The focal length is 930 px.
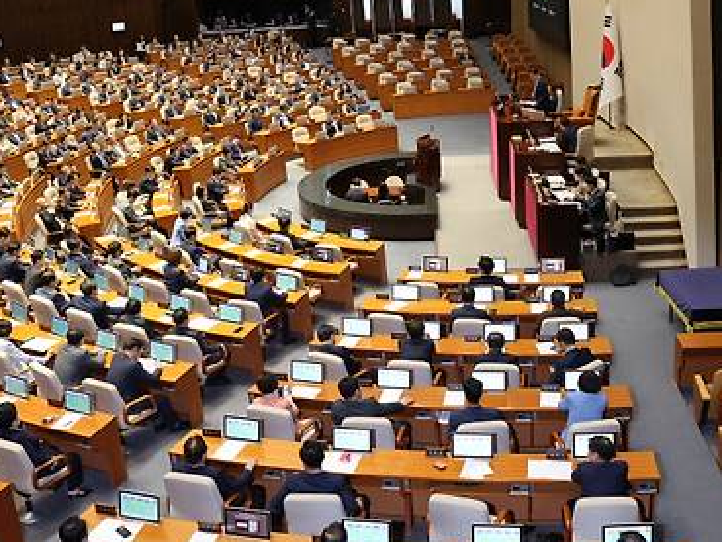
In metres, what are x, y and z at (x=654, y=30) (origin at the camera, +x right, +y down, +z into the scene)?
(4.72, -3.87, 14.59)

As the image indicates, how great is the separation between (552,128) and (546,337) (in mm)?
7929

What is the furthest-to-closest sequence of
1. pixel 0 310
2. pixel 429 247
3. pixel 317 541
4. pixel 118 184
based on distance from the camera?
1. pixel 118 184
2. pixel 429 247
3. pixel 0 310
4. pixel 317 541

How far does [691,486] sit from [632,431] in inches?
46.9

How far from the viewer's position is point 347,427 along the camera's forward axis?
8808mm

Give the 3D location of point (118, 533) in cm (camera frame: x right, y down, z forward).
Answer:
(-195, 211, 768)

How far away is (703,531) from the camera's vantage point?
27.0ft

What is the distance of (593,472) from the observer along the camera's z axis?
7.58m

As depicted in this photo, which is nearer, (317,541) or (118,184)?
(317,541)

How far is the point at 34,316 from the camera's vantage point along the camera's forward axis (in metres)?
12.9

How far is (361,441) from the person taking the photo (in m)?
8.73

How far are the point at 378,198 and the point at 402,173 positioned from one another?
87.3 inches

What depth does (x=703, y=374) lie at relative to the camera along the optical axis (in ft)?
34.9

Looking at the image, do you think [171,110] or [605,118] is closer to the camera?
[605,118]

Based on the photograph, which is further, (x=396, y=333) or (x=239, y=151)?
(x=239, y=151)

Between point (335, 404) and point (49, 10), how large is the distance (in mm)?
29579

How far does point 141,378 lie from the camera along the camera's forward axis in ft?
34.6

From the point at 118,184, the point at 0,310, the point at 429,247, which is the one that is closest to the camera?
the point at 0,310

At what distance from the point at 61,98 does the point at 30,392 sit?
63.4ft

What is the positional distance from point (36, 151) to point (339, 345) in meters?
13.4

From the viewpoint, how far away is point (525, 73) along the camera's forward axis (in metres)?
27.9

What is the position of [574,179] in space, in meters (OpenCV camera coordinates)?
(3.64, -1.57, 15.62)

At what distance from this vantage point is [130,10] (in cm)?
3609
